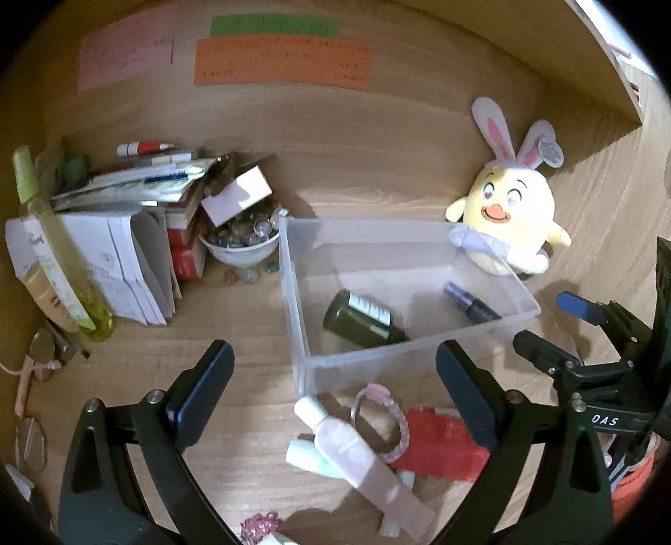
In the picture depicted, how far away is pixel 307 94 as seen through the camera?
251 mm

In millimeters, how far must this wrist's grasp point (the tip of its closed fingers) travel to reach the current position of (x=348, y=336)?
94

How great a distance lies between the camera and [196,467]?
0.451ft

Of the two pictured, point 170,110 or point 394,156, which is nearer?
point 170,110

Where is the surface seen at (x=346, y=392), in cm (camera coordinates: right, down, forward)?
(1.0, 10.6, 21.2)

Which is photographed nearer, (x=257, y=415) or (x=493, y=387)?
(x=493, y=387)

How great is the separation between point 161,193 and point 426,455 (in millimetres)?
295

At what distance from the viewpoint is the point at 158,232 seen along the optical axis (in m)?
0.196

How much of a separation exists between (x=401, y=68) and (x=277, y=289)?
0.318m

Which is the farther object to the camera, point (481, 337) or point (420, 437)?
point (481, 337)

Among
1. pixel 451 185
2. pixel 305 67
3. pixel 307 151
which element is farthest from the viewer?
pixel 451 185

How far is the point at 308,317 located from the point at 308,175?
187mm

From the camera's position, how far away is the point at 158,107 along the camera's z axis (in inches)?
8.03

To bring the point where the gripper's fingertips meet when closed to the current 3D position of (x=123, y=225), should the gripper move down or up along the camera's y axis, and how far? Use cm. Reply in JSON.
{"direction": "up", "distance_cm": 7.0}

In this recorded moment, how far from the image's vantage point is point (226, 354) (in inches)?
3.68

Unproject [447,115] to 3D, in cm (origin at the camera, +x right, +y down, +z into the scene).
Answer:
(16.1, -22.7, 29.9)

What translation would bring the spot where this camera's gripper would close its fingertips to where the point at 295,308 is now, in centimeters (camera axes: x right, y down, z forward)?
(-2.8, -1.0, 4.6)

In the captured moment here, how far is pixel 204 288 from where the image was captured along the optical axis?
0.273 meters

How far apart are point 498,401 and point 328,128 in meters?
0.322

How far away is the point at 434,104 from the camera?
284 millimetres

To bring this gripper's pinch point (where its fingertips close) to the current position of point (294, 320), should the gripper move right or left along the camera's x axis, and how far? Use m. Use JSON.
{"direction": "left", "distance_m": 0.027}

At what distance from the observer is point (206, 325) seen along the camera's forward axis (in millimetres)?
239

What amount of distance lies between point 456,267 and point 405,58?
0.994 feet

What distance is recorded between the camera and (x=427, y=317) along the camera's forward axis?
28.6 centimetres

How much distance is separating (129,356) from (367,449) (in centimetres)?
24.1

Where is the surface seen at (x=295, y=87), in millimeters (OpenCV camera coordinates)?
(-47, -215, 242)

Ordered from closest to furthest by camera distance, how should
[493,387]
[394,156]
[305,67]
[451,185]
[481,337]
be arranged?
[493,387]
[481,337]
[305,67]
[394,156]
[451,185]
